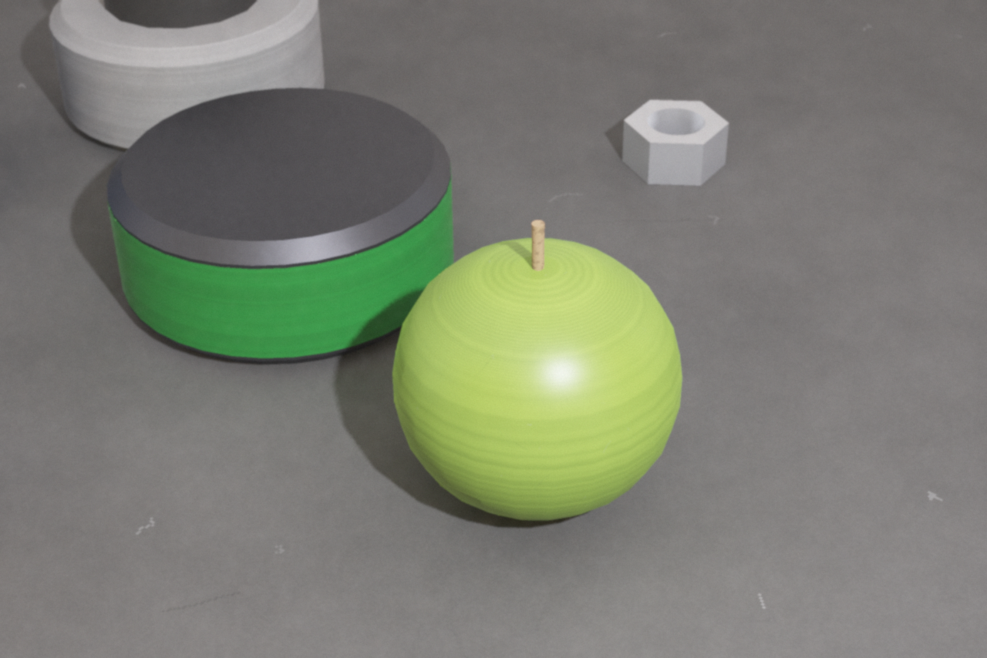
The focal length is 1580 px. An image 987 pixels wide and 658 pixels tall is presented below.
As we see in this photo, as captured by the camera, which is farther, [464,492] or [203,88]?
[203,88]

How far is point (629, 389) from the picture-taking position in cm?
30.5

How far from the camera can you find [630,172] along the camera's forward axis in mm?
454

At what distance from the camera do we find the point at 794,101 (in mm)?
489

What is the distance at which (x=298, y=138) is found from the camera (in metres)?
0.400

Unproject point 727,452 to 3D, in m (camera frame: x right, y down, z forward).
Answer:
(0.052, 0.028, 0.352)

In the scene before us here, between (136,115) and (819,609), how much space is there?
247 mm

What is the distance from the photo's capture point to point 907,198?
0.441 meters

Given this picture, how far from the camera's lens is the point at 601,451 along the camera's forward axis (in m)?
0.305

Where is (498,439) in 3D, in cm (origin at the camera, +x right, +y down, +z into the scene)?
(0.1, 2.1, 30.3)

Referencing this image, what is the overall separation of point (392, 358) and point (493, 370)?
8.4 centimetres

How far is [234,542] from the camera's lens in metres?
0.330

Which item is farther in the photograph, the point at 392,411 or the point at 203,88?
the point at 203,88

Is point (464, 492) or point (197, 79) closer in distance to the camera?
point (464, 492)

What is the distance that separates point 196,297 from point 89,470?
4.7cm

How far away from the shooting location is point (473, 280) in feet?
1.026

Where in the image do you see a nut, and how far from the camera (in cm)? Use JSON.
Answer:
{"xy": [675, 142], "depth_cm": 44.0}

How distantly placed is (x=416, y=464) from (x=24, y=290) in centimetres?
12.6
